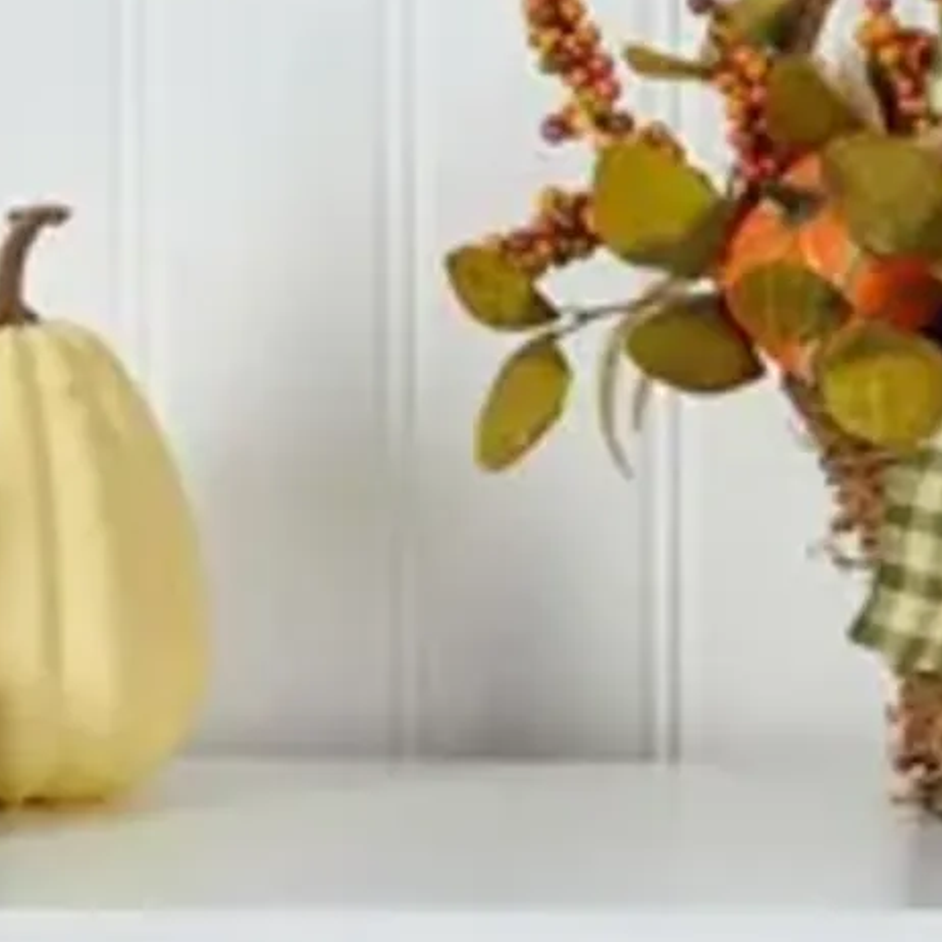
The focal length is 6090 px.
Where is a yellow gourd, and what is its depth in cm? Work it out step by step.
Location: (68, 561)
Endpoints: (33, 208), (88, 800)
Size in the image = sqrt((88 - 33)**2 + (800 - 208)**2) = 595 px
True size ~ 19.5 cm
Distance = focal length * true size / size in the image = 6090 * 19.5 / 595 = 199.6 cm
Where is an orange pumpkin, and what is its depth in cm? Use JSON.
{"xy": [826, 257], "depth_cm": 188.3}
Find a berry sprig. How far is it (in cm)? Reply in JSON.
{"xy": [569, 51], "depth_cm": 193.7}
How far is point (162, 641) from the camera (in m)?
2.01
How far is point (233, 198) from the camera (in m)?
2.18
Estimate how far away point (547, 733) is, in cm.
218.4
